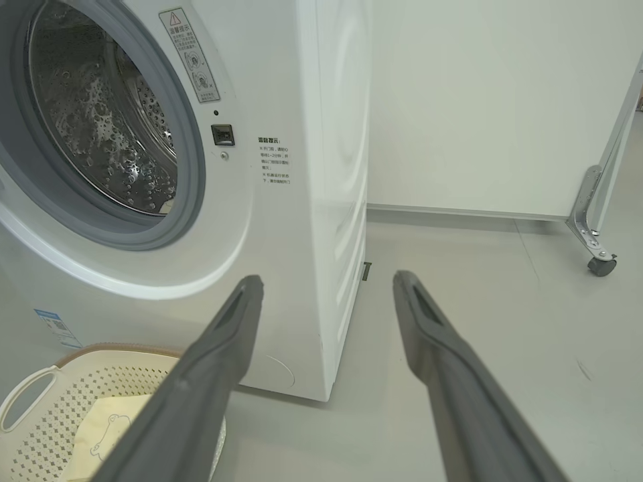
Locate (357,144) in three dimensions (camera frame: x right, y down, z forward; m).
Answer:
(0.061, -0.162, 0.559)

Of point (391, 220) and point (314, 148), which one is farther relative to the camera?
point (391, 220)

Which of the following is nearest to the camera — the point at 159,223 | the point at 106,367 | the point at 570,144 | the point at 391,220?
the point at 159,223

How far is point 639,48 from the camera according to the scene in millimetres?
693

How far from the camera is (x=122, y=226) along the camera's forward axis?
0.491m

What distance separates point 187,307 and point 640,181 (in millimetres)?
1673

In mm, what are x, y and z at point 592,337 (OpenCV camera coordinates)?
(561, 201, 663)

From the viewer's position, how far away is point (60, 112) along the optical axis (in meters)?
0.512

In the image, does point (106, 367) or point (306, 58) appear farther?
point (106, 367)

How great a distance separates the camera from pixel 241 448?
52.7 cm

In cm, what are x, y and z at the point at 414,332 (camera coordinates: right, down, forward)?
(2.5, 2.5, 9.0)

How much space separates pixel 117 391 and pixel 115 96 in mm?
537

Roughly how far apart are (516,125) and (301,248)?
2.477 feet

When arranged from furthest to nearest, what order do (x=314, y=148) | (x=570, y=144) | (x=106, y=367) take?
(x=570, y=144) → (x=106, y=367) → (x=314, y=148)

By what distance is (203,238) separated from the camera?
0.436 m

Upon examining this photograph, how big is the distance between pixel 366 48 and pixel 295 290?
0.408 meters

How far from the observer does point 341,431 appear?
54.0 cm

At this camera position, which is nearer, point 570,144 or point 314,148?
point 314,148

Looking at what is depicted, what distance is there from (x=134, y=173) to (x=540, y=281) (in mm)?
938

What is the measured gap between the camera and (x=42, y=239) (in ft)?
1.709

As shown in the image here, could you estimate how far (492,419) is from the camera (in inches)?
2.57

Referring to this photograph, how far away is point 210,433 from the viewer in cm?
6.9

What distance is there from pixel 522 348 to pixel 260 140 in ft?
2.136
